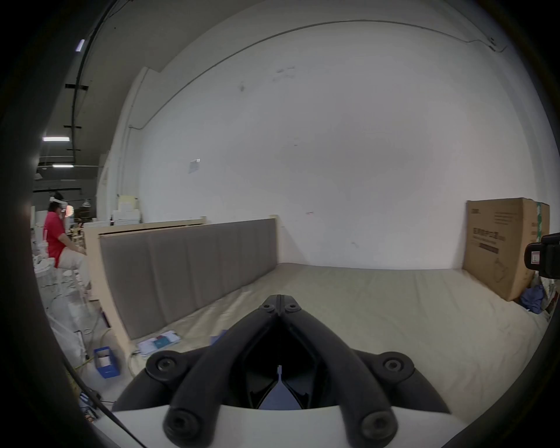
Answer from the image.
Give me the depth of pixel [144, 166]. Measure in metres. Estimated at 2.426 m.
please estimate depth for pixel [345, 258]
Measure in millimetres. 1133 mm.
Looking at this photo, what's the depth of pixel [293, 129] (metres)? Roughly 1.219 m from the viewpoint.
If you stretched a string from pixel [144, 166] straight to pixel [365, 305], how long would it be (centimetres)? They're about 386.6 cm apart.
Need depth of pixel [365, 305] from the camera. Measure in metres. About 0.592 m from the camera.
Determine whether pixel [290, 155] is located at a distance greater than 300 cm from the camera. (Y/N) N
